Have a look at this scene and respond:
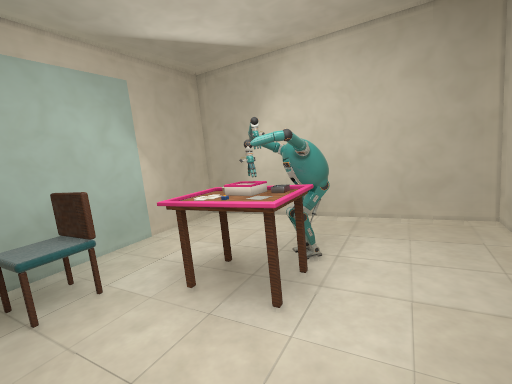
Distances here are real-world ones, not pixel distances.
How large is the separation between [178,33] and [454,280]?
12.042 feet

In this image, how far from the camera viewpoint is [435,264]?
2.161 meters

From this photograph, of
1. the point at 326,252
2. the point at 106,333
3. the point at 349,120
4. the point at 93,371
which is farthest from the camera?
the point at 349,120

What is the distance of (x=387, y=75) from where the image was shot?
10.808 feet

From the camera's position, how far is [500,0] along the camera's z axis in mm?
2696

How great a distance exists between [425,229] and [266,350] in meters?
2.500

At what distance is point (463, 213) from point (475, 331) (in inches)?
89.27

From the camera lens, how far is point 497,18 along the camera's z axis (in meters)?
2.729

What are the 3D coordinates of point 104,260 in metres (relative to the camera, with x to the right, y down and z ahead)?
(-1.764, 0.798, 3.048)

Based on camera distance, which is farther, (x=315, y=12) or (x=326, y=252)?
(x=315, y=12)

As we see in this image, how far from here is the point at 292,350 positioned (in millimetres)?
1391

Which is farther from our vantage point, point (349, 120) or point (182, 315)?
point (349, 120)

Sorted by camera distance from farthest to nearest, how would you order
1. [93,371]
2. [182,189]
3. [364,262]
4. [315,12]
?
[182,189], [315,12], [364,262], [93,371]

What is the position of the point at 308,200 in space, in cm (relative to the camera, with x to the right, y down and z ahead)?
(49.1, 8.0, 245.0)

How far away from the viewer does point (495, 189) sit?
9.766ft

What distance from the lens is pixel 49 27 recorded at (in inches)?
106.84

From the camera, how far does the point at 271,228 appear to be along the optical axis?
1.691m

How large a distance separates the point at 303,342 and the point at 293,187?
3.785 feet

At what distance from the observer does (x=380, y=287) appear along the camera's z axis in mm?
1904

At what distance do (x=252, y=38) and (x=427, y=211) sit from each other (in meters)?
3.192

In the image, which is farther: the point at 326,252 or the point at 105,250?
the point at 105,250

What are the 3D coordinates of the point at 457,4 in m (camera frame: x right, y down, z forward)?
(2.203, -2.050, 2.861)

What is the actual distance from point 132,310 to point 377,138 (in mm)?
3356
